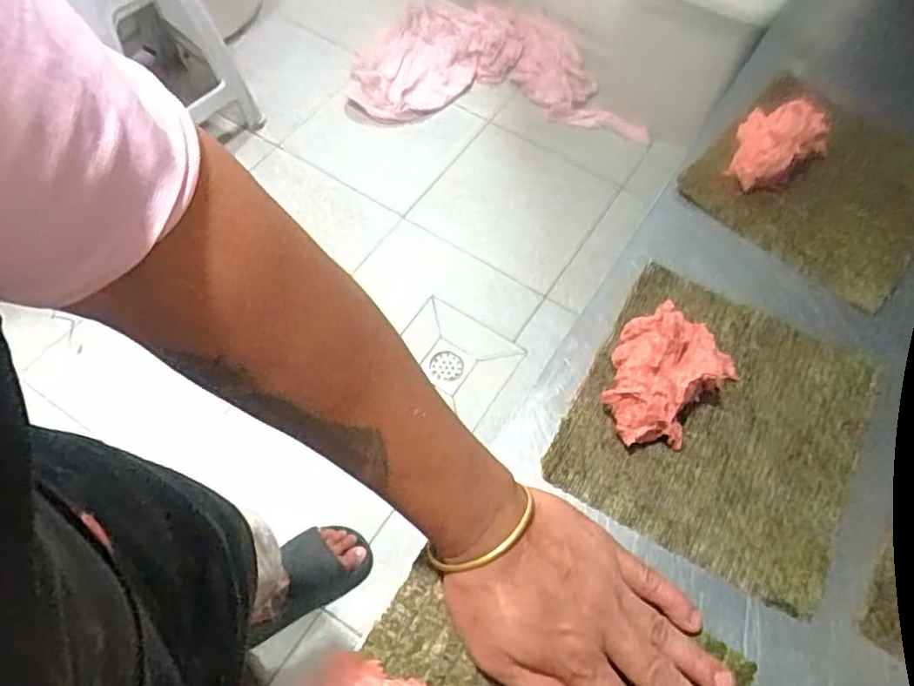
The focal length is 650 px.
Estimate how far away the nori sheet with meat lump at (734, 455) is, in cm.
44.3
